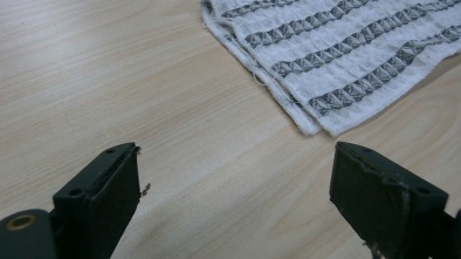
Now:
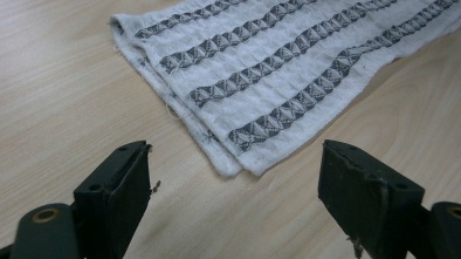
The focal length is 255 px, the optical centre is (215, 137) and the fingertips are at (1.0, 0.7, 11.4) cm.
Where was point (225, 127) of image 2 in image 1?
[306, 95]
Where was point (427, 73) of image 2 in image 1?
out of view
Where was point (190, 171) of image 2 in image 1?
[276, 127]
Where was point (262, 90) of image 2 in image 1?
[335, 69]
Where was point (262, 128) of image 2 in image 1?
[338, 99]
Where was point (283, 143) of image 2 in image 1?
[355, 113]
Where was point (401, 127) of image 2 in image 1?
[459, 113]
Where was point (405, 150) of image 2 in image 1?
out of view
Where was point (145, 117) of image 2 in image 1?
[234, 82]
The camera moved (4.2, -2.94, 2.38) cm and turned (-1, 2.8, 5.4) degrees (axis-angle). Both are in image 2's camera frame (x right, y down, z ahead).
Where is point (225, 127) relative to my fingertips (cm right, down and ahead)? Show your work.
Match in image 1: (306, 95)
Lens distortion: small
With the camera's turn undone = (306, 95) rotated by (1, -2.8, -5.4) degrees = (288, 83)
Parallax in x = 288 - 225 = 63 px
Pixels from centre = 288 - 215 = 73 px
Depth = (focal length * move right - pixels from centre * move ahead) / parallax = (255 * 4.2 - 73 * 2.38) / 63 = (1071 - 173.74) / 63 = 897.26 / 63 = 14.2 cm
Right of the camera = (x - centre x) * depth / focal length = (225 - 215) * 14.2 / 255 = 0.6 cm
Down from the camera = (y - centre y) * depth / focal length = (127 - 137) * 14.2 / 255 = -0.6 cm
From the fingertips = (right, down, depth) - fingertips = (0.6, -0.6, 14.2) - (1.0, 0.7, 11.4) = (-0.4, -1.3, 2.8) cm
If I closed now, would that point be between the fingertips? no
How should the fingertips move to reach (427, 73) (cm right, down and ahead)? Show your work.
Match in image 1: out of view, so can't triangulate
Depth ~ 18.3 cm
Right of the camera ~ 15.4 cm
Down from the camera ~ -4.7 cm
From the fingertips = (right, down, depth) - fingertips = (15.4, -4.7, 18.3) - (1.0, 0.7, 11.4) = (14.4, -5.4, 6.9) cm
If I closed now, would that point be between the fingertips? no
